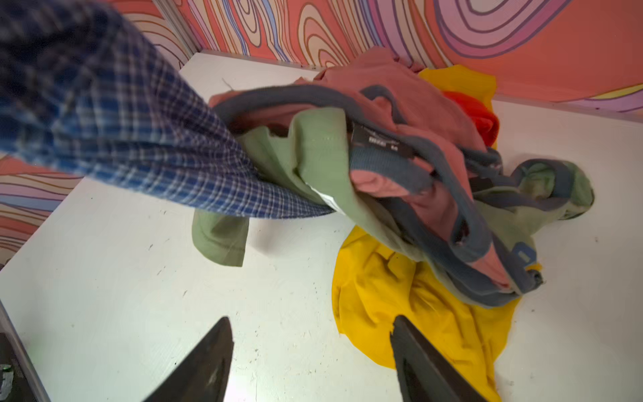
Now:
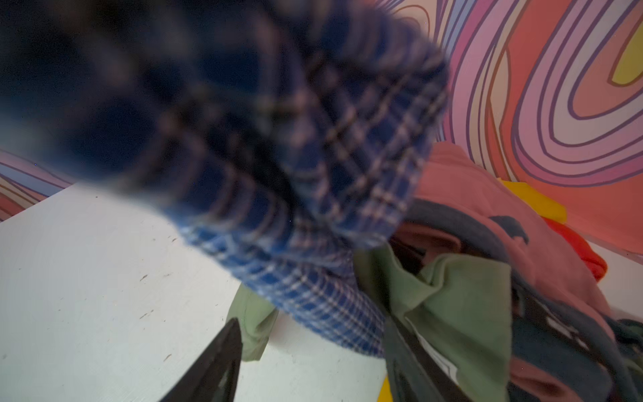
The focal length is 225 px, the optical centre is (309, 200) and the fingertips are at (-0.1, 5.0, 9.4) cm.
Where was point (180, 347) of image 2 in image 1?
[193, 284]
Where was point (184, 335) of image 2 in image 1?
[193, 275]
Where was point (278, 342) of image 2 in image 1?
[264, 250]
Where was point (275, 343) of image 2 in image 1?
[260, 251]
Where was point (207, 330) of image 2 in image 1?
[209, 268]
